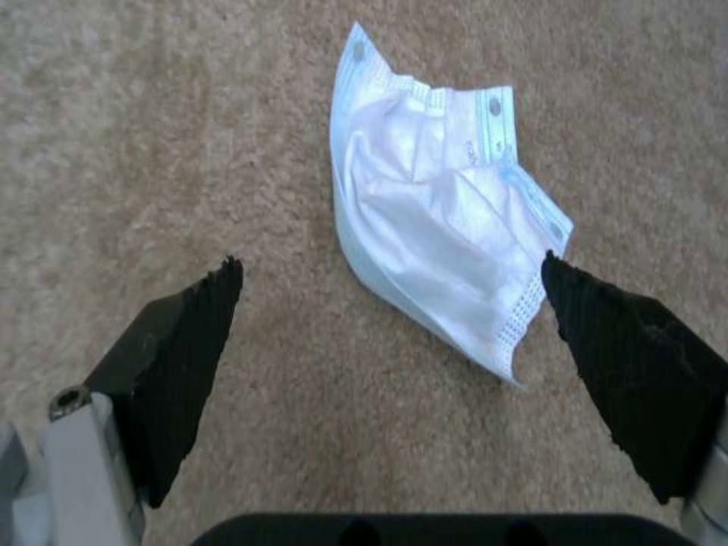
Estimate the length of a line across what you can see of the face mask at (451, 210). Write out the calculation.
Actual size ≈ 10.6 cm
Opposite edges: (331, 161), (562, 256)
Apparent size = sqrt((562 - 331)^2 + (256 - 161)^2) = 250 px
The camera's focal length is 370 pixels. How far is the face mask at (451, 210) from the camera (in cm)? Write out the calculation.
Depth = focal length * actual size / apparent size = 370 * 10.6 / 250 = 15.7 cm
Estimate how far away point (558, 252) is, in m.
0.164
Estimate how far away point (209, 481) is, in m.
0.122
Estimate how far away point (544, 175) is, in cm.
18.8
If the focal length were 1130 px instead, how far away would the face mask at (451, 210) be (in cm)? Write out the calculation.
Depth = focal length * actual size / apparent size = 1130 * 10.6 / 250 = 47.9 cm
